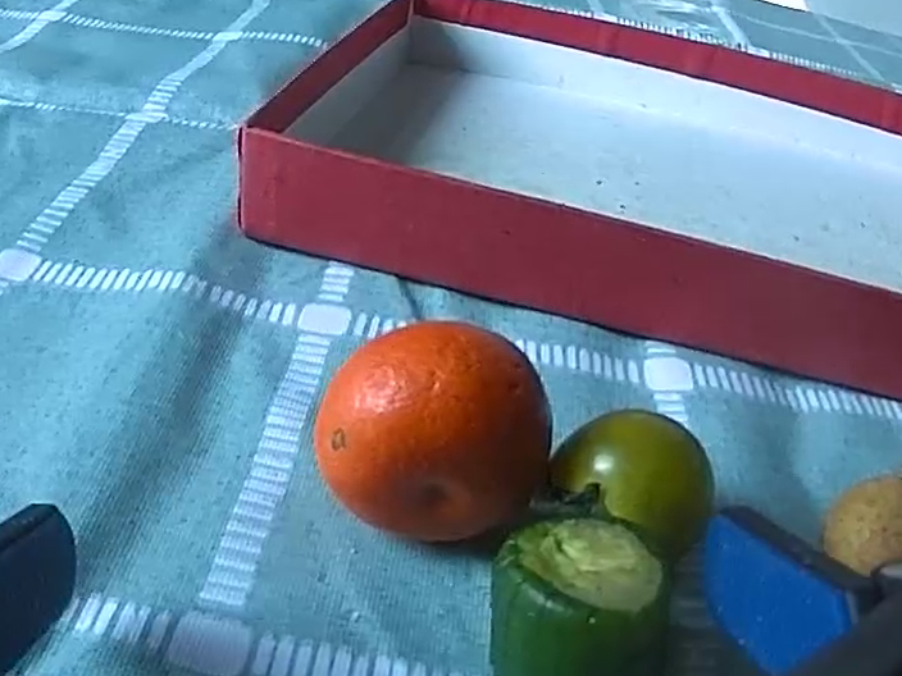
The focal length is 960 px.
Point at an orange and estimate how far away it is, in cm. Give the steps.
Location: (429, 433)
Endpoints: (314, 431), (550, 431)
Apparent size = 550 − 314 = 236 px
Actual size ≈ 4.3 cm
Depth = focal length × actual size / apparent size = 960 × 4.3 / 236 = 17.5 cm
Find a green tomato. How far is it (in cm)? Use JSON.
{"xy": [650, 474], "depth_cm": 16.9}
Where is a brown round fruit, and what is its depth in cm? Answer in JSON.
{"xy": [878, 525], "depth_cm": 16.6}
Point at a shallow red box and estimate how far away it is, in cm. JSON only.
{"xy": [600, 173], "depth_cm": 33.4}
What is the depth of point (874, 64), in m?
0.545
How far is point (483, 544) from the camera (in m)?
0.185
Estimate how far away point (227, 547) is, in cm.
17.6
